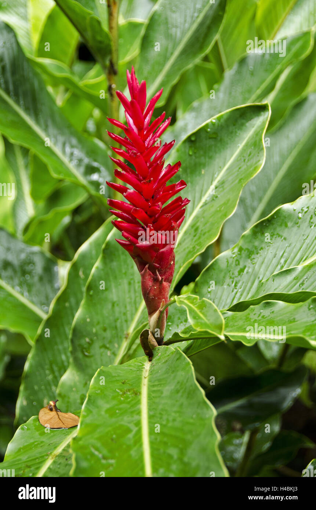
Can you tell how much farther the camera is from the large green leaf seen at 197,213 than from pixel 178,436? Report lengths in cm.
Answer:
12.3 cm
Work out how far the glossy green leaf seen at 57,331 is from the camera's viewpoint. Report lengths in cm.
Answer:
45.5 cm
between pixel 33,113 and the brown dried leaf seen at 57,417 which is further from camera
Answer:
pixel 33,113
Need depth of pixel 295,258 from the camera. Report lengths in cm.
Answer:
39.0 cm
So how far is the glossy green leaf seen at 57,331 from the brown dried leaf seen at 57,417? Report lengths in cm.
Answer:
9.6 cm
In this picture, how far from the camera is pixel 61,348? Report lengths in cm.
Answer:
45.6 cm
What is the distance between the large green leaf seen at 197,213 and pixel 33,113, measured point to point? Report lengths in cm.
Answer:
16.3 cm
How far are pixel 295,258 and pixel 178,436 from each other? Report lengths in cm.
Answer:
15.3 cm
